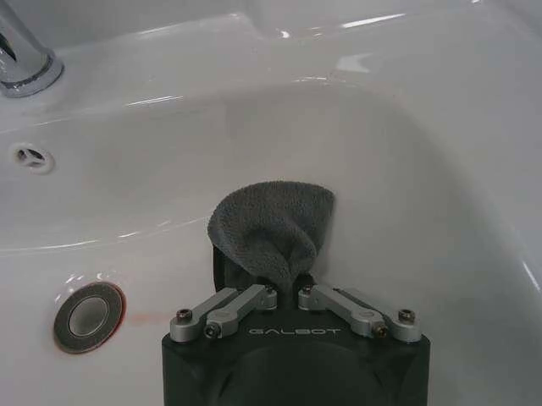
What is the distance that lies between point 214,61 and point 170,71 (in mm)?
34

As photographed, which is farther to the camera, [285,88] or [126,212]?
[126,212]

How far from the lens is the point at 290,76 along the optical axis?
228mm

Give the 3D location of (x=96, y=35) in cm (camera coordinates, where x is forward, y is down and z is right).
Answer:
(27.8, -14.3, -14.3)

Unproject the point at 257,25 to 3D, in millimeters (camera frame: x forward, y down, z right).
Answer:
(256, -139, -6)

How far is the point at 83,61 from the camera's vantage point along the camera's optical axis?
0.27 meters

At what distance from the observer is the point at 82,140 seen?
24.0 centimetres

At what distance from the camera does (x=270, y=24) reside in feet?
0.83

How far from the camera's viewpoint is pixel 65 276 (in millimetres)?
297

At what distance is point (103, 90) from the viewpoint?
9.62 inches

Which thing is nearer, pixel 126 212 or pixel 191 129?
pixel 191 129

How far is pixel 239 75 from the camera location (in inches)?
9.26

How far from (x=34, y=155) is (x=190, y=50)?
142 millimetres

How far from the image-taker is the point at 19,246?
0.960 feet

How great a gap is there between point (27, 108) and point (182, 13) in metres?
0.14

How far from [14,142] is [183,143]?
0.400ft
